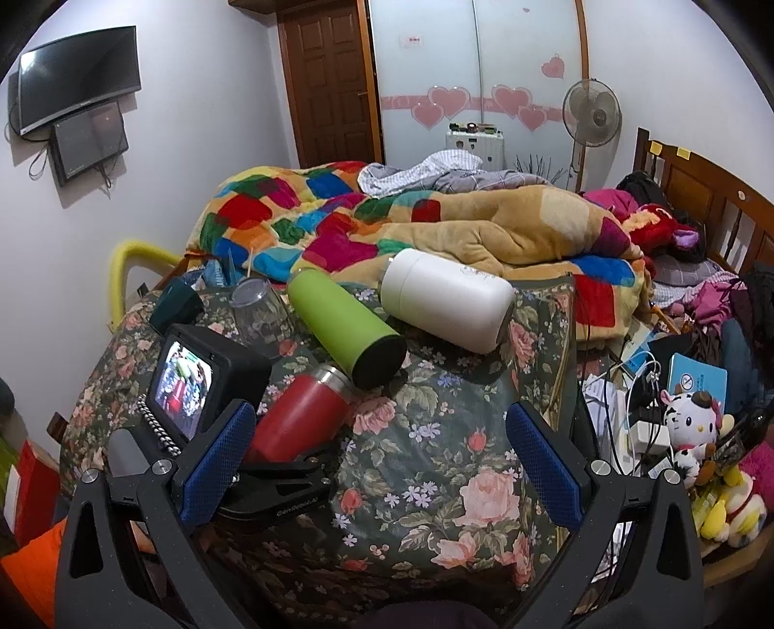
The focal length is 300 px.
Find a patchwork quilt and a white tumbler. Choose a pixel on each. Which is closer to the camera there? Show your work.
Patchwork quilt: pixel (278, 221), depth: about 82.2 cm
White tumbler: pixel (463, 304), depth: about 27.8 cm
Comparison: 27.8 < 82.2
Answer: white tumbler
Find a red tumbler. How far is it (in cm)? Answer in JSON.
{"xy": [307, 415], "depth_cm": 23.0}
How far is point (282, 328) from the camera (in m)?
0.35
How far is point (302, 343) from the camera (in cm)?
36.5
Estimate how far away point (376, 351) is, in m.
0.27
